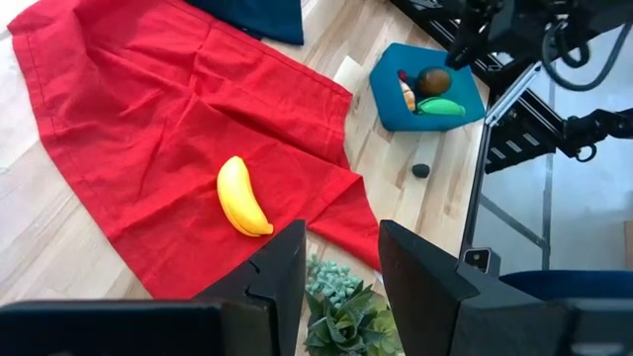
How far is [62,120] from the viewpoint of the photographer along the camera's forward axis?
314 mm

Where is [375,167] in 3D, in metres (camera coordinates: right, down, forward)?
(0.087, -0.020, 0.490)

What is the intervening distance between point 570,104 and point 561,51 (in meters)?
3.256

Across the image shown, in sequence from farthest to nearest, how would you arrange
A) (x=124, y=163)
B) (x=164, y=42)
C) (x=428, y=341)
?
(x=164, y=42), (x=124, y=163), (x=428, y=341)

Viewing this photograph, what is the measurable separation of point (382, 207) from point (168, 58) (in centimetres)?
34.4

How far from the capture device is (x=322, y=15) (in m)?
0.540

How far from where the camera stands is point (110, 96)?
13.30 inches

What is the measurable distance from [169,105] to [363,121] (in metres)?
0.281

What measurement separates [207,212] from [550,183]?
278.3 cm

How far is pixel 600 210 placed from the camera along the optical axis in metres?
2.638

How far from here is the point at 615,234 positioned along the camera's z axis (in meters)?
2.618

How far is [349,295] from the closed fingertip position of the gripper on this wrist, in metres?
0.241

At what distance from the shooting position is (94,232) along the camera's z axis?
306 mm

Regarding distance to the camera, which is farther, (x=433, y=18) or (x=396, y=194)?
(x=433, y=18)

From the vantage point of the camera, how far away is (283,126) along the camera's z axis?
414 millimetres

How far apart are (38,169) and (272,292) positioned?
354 mm

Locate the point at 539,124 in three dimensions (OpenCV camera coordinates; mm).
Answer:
(509, -131, 731)

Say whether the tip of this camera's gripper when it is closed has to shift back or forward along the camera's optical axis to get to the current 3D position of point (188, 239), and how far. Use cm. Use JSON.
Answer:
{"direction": "forward", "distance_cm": 23.1}

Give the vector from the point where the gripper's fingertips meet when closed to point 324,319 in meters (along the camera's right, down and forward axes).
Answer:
(-0.004, 0.104, 0.174)

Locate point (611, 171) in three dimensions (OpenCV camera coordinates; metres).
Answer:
(2.724, -0.085, 2.945)

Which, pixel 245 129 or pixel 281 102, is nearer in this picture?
pixel 245 129

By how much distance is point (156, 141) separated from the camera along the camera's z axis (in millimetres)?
353

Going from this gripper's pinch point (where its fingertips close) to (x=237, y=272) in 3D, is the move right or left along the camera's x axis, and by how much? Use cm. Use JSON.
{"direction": "left", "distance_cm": 2.7}

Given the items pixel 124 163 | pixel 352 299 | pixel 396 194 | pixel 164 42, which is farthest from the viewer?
pixel 396 194

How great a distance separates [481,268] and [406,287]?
1.465 ft

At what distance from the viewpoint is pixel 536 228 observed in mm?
2144
